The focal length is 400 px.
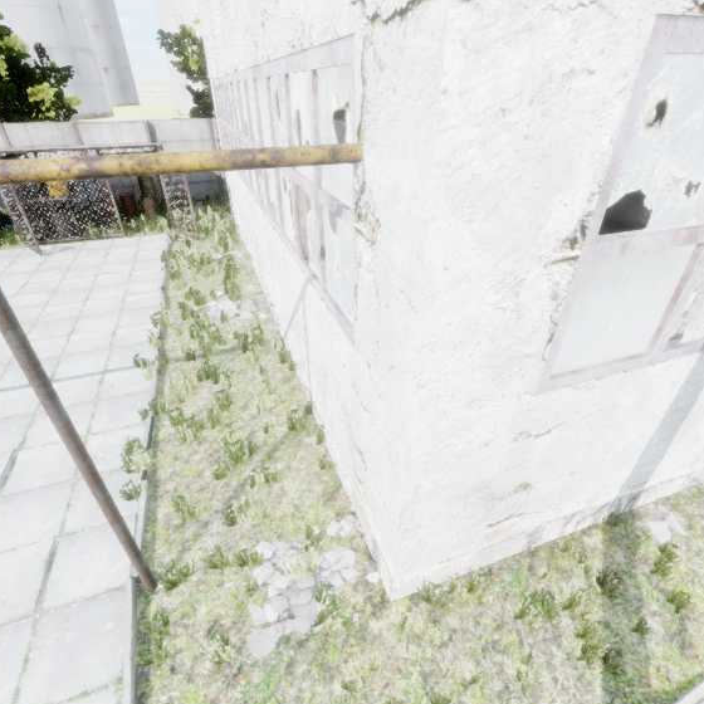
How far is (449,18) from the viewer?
179 cm

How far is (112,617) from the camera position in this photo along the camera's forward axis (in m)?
4.44

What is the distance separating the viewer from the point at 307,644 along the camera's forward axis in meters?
4.21

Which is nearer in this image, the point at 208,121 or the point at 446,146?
the point at 446,146

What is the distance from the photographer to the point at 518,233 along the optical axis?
2503 mm

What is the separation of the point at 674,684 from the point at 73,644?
617 cm

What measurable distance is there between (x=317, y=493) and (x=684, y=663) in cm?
444

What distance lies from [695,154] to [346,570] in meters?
15.6

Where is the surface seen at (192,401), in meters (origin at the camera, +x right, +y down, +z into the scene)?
(-3.02, 0.95, 7.60)

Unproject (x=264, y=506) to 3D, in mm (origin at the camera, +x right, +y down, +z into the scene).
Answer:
(-1166, 2062, 5322)

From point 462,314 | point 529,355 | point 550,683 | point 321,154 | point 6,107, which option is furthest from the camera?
point 6,107

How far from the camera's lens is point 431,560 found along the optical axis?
437 cm

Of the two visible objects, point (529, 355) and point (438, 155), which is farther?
point (529, 355)

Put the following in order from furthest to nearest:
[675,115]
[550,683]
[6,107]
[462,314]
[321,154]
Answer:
[6,107]
[675,115]
[550,683]
[321,154]
[462,314]

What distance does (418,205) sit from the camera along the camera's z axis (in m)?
2.33

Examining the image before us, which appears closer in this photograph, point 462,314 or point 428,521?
point 462,314

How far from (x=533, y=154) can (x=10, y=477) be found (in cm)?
793

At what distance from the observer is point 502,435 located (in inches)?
141

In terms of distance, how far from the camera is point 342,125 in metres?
18.6

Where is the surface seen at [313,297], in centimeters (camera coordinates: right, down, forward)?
(-52, -73, 544)

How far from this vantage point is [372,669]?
13.0 ft

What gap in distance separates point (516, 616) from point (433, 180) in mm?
4605

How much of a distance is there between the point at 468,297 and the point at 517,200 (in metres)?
0.62
